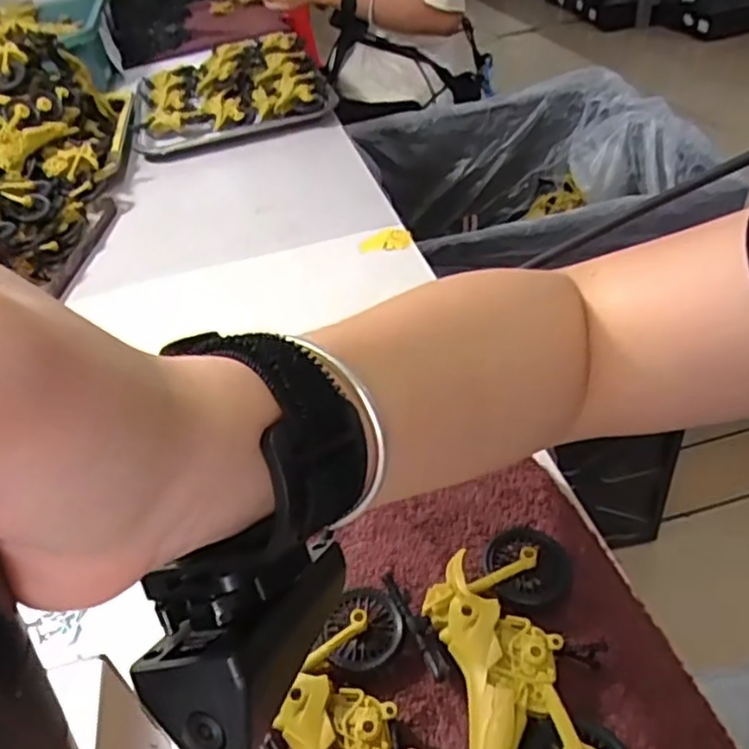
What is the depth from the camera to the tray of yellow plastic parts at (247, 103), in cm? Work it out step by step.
Edges: (134, 131), (329, 83)
Actual size across the line of sight ≈ 27.2 cm
Size in the image = √((329 − 134)² + (131 − 83)²) = 201 px
Focal length ≈ 670 px
Depth = focal length × actual size ÷ size in the image = 670 × 27.2 ÷ 201 = 90.7 cm
